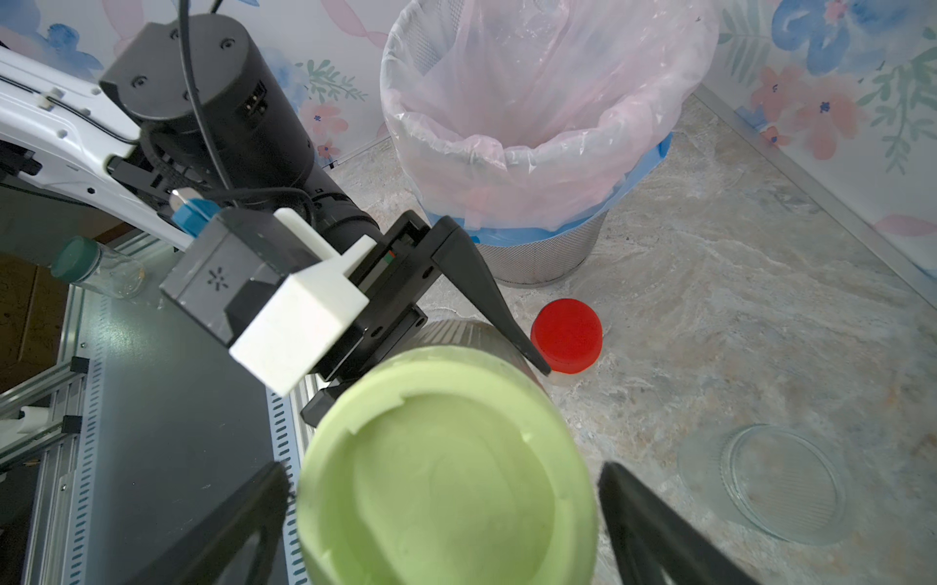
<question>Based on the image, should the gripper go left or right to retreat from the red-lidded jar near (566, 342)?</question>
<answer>left</answer>
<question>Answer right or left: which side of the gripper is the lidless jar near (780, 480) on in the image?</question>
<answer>right</answer>
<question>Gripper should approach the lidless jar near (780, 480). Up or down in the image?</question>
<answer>down</answer>
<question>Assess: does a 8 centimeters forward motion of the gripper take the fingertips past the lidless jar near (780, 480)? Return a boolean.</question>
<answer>false</answer>
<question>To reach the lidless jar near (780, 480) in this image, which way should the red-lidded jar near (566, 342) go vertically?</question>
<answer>down</answer>
